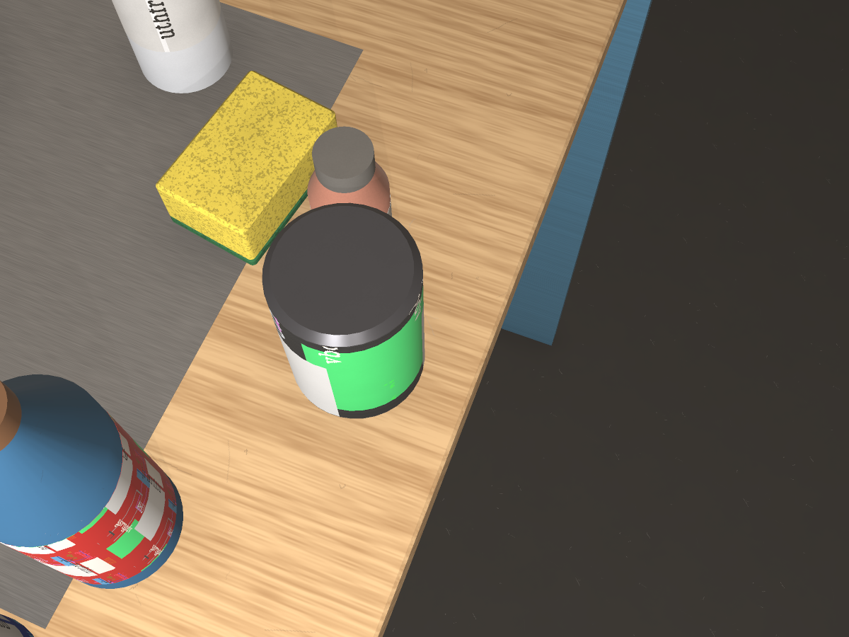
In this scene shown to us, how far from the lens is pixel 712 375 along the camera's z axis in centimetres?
147.0

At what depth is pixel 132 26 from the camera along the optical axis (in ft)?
1.873

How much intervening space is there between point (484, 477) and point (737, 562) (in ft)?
1.204

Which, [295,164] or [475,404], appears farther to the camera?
[475,404]

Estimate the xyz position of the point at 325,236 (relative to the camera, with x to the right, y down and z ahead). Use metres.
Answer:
(-0.046, -0.038, 0.454)

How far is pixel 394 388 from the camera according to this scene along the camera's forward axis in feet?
1.659

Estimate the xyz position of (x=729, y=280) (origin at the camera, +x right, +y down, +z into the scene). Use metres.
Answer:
(0.477, -0.059, 1.534)

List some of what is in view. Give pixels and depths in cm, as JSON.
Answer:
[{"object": "sponge", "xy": [247, 167], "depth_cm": 55.1}]

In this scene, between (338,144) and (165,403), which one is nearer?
(338,144)

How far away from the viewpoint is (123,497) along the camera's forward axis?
1.371 ft

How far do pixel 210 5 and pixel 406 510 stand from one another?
0.314 metres

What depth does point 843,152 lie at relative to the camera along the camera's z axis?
1.628 metres

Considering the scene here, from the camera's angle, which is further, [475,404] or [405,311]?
[475,404]

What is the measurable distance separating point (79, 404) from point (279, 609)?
16.3cm

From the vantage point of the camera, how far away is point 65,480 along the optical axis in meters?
0.377

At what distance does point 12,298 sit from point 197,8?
0.649 ft

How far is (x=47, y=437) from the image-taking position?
37.0cm

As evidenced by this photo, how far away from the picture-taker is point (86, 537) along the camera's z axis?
41.0cm
